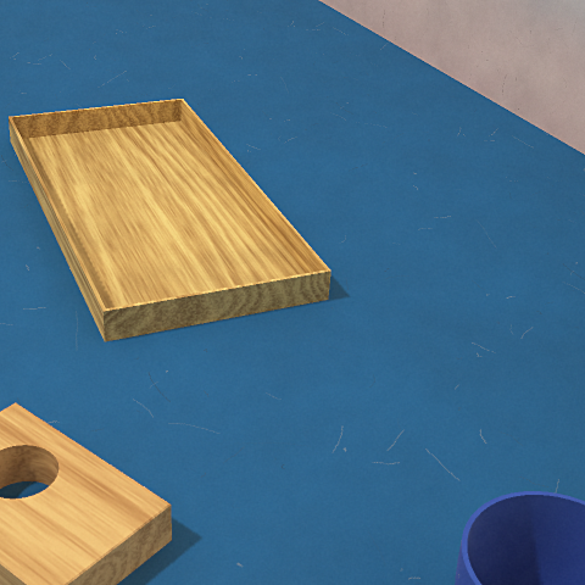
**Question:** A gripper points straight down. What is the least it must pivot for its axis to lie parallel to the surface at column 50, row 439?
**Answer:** 90°

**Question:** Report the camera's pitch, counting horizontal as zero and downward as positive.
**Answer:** 33°

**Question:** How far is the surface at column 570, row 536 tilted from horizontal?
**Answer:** 86°

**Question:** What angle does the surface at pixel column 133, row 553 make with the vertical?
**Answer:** 0°

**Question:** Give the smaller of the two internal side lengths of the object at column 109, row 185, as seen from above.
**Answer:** 102 mm

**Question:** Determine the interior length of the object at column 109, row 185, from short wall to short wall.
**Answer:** 207 mm

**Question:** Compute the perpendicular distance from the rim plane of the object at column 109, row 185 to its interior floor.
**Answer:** 14 mm

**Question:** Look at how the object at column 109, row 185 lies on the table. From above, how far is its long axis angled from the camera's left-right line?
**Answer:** 66°

